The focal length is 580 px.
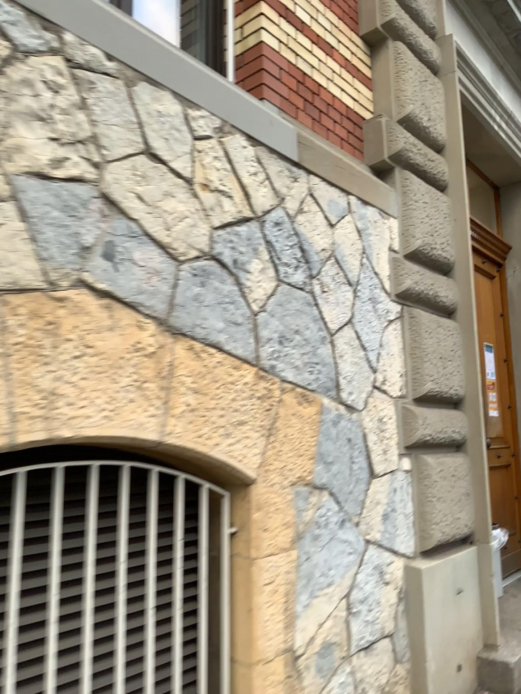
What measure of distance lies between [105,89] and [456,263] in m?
2.29

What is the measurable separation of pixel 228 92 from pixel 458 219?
1.76m

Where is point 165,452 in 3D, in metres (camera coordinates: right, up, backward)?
(-0.31, -0.37, -1.89)

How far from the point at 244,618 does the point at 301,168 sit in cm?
183

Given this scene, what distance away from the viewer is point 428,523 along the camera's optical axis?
2.89 m

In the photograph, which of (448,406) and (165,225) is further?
(448,406)

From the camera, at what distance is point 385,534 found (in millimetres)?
2676

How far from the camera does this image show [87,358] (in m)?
1.62

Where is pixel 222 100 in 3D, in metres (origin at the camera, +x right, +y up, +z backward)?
(-0.14, 0.92, -2.22)

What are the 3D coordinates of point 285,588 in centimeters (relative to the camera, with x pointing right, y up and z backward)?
(9, -92, -214)

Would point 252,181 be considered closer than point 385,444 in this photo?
Yes

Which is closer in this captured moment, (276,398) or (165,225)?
(165,225)

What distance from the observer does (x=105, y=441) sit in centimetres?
168

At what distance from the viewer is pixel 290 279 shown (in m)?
2.39

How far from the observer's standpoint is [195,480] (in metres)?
2.06

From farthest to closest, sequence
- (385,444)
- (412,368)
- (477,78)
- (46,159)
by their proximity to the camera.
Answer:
(477,78) → (412,368) → (385,444) → (46,159)

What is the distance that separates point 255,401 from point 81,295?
2.53 feet

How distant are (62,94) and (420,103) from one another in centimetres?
249

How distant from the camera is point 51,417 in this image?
4.93 feet

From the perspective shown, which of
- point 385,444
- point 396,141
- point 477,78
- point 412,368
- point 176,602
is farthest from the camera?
point 477,78

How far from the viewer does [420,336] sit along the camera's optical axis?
120 inches

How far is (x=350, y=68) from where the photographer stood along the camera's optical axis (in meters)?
3.22

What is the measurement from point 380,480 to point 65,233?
6.07 ft
